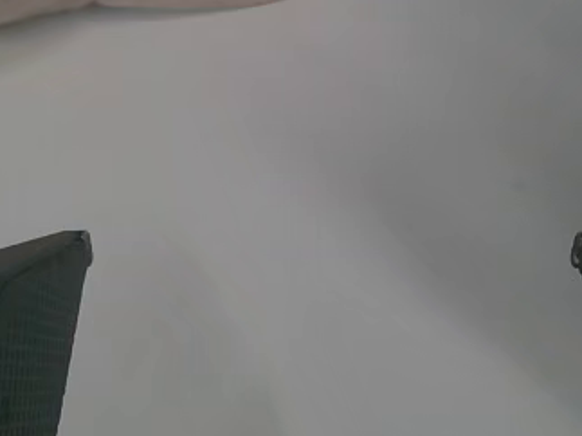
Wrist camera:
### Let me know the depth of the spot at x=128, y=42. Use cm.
26.1cm.

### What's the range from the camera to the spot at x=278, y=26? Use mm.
258mm.

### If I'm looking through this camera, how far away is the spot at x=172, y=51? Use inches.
10.1in.

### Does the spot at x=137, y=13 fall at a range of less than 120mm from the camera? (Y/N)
N.

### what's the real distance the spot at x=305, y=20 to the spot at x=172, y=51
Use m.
0.050m.

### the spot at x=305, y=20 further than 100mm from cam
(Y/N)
Y.

